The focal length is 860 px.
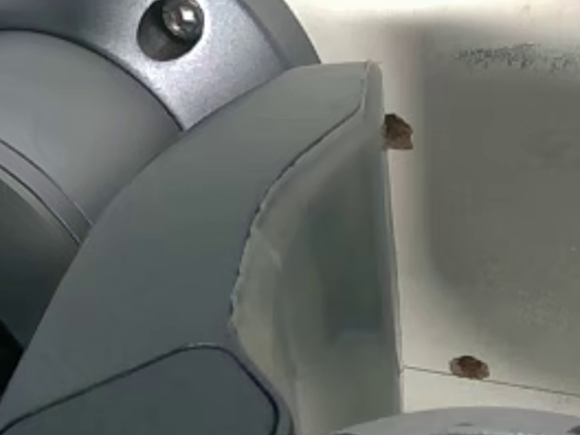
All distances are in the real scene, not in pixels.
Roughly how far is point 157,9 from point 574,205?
0.305 feet

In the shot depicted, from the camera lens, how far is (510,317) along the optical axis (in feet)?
0.658

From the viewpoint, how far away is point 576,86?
0.157 meters

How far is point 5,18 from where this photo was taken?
16.7 centimetres

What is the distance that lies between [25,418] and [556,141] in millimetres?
123

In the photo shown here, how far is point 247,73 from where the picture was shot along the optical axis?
0.549 ft

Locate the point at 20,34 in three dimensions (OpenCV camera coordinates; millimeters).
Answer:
(-51, -35, 166)

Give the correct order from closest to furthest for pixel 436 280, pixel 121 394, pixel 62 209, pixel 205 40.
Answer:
pixel 121 394
pixel 62 209
pixel 205 40
pixel 436 280

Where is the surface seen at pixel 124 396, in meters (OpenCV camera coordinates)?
(-0.014, 0.015, 0.074)

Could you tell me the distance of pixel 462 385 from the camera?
0.221 m

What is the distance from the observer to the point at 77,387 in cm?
7.6

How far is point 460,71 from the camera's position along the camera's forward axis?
0.165 metres

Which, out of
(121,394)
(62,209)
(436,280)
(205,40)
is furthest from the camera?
(436,280)

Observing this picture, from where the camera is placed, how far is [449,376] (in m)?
0.221

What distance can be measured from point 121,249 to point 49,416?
0.020 m

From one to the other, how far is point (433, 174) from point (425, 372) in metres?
0.064

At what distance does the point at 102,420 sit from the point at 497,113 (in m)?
0.117

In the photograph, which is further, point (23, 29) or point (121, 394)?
point (23, 29)

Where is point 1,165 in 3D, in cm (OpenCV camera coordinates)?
(-4.6, -0.9, 14.1)

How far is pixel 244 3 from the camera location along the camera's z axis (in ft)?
0.537

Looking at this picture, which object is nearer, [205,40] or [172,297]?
[172,297]
